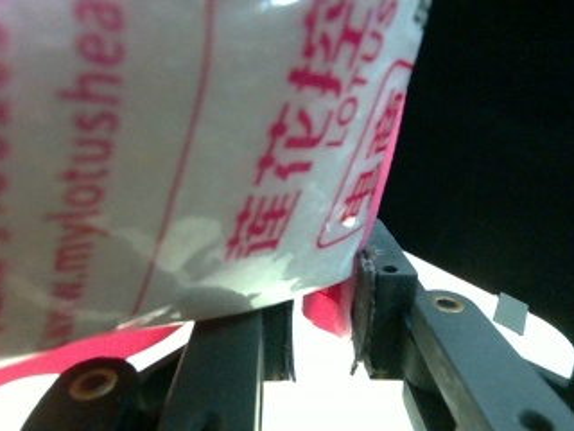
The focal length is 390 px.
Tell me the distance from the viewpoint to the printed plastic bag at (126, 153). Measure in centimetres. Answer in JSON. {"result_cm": 4.4}
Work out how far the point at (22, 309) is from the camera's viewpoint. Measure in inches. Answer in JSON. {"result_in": 1.9}
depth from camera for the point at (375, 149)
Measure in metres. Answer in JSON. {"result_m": 0.065}
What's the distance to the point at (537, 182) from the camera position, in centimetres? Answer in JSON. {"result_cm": 23.5}
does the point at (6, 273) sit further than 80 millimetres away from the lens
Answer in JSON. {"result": false}
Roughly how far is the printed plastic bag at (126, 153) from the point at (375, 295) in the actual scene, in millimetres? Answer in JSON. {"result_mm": 52}
